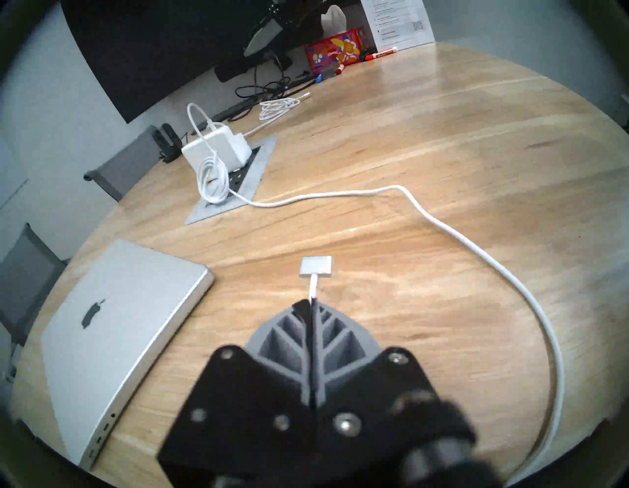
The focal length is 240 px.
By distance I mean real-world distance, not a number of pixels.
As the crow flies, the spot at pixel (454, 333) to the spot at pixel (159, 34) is 131 cm.
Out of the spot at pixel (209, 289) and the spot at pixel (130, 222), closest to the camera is the spot at pixel (209, 289).
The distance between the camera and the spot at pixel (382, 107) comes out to 38 cm.
